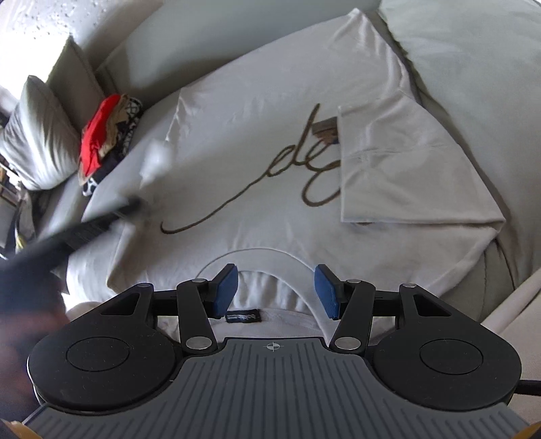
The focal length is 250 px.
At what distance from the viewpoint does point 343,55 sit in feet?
1.083

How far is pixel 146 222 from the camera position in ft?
1.080

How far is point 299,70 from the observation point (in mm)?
356

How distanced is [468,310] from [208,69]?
26.15 inches

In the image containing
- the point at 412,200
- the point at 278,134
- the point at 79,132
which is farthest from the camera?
the point at 79,132

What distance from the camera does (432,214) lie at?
167mm

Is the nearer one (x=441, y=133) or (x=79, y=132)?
(x=441, y=133)

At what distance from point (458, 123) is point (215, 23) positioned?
542 mm

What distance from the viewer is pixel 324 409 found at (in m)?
0.039

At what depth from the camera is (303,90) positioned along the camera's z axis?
32.5cm

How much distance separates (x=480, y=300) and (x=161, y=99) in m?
0.788

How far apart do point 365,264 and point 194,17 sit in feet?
2.076

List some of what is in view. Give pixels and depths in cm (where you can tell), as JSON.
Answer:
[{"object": "pale grey T-shirt", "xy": [256, 142], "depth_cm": 30.9}, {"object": "raised cloth", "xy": [157, 160], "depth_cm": 42.5}, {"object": "grey pillow", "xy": [37, 138]}]

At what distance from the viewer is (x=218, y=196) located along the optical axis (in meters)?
0.287

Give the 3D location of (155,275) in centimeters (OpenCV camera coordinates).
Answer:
(-14.0, 6.1, 26.7)

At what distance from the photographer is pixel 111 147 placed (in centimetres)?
53.2

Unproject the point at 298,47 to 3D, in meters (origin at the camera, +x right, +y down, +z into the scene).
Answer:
(0.041, -0.334, 0.399)

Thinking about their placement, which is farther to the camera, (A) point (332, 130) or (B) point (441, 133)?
(A) point (332, 130)
